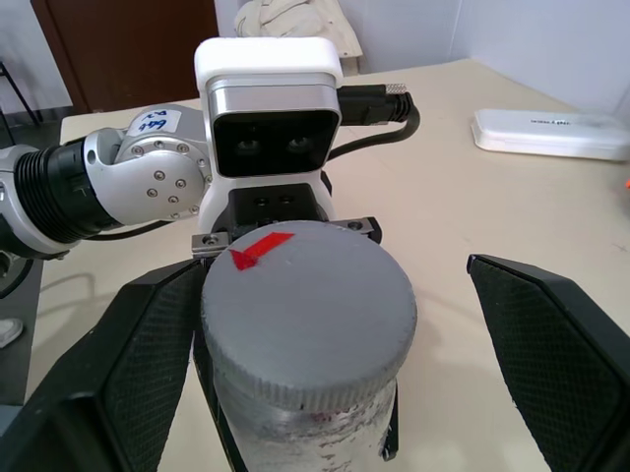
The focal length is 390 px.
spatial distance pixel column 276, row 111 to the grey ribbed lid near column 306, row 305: 63 millimeters
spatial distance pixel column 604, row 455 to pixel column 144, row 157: 207 millimeters
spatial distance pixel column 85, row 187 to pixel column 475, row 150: 489 millimeters
